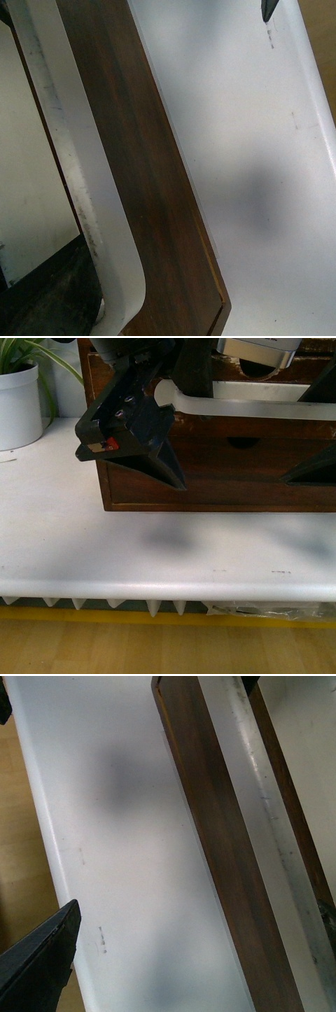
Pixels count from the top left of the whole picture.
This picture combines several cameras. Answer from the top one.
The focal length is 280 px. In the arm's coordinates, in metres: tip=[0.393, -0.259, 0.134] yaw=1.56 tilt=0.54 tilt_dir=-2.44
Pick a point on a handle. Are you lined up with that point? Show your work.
Handle: at (89, 181)
Where the gripper would land: (279, 174)
Error right in the picture ~ -0.036 m
Error up in the picture ~ 0.018 m (measured parallel to the ground, though from here the point appears below the landing spot)
Picture right, in the arm's axes = (cos(yaw), sin(yaw)) = (cos(1.56), sin(1.56)) = (0.011, 1.000)
Picture up, in the arm's axes = (-sin(yaw), cos(yaw)) = (-1.000, 0.011)
Move = error right * picture right + error up * picture up = -0.036 * (0.011, 1.000) + 0.018 * (-1.000, 0.011) = (-0.018, -0.036) m
New position = tip + move = (0.393, -0.259) + (-0.018, -0.036) = (0.375, -0.295) m
Distance to move = sqrt((-0.018)**2 + (-0.036)**2) = 0.040 m
Lined up (within 0.02 m)? 0.040 >= 0.02, so no
